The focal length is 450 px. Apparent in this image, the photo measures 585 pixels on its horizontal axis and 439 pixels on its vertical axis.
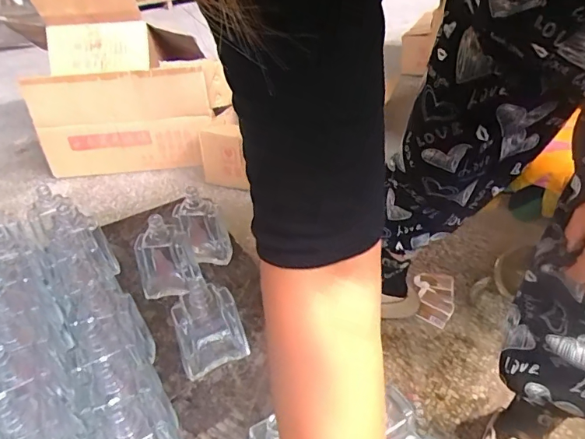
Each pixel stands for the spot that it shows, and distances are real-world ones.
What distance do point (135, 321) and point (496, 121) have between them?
23.50 inches

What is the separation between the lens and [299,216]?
266mm

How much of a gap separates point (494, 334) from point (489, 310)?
5.9cm

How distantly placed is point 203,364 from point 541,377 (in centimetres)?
48.8

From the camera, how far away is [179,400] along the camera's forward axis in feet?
2.270

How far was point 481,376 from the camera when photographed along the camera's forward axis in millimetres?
838

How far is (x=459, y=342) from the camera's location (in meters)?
0.904

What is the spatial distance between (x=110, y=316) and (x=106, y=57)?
1.086 meters

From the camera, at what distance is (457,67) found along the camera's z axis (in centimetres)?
55.9

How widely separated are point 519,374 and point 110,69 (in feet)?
4.653

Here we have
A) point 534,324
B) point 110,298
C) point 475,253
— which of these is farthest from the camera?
point 475,253

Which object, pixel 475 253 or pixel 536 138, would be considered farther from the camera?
pixel 475 253

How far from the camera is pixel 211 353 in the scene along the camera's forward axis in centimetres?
74.0

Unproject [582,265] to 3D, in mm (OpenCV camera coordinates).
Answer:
(285, 46, 441)

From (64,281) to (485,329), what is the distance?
804 millimetres

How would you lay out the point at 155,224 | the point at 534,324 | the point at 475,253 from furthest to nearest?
the point at 475,253, the point at 155,224, the point at 534,324

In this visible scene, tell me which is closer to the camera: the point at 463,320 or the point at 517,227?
the point at 463,320

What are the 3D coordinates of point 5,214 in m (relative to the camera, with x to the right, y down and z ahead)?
(-0.564, -0.010, 0.880)

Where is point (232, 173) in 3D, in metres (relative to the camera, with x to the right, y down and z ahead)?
(-0.181, -0.137, 1.343)

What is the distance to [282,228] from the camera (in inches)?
10.60

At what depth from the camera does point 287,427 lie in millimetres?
279

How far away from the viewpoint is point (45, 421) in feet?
1.835

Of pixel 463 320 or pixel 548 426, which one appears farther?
pixel 463 320
